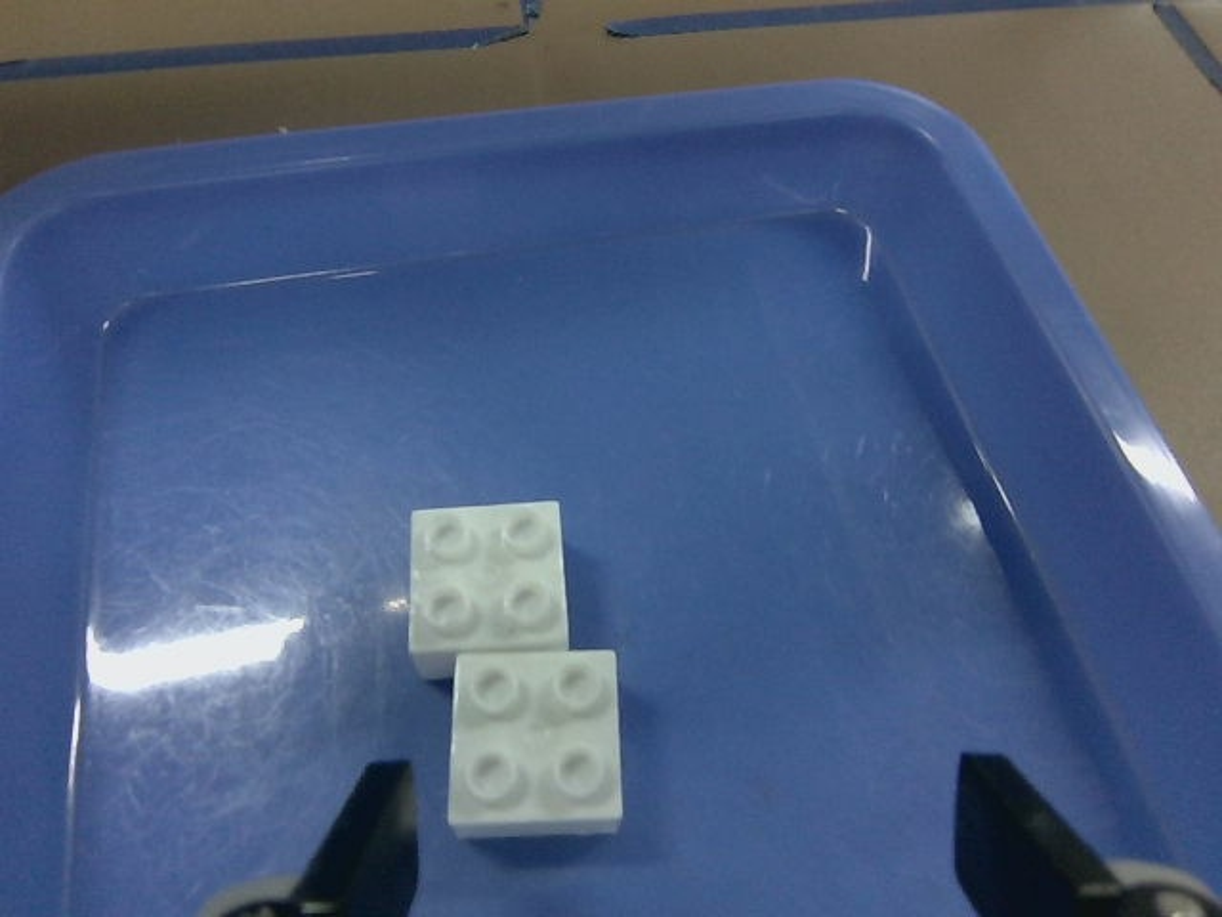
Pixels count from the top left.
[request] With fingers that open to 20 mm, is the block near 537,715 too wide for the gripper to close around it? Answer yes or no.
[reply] yes
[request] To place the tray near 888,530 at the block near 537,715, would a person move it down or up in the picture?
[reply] down
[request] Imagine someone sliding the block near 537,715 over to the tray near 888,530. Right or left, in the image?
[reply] right
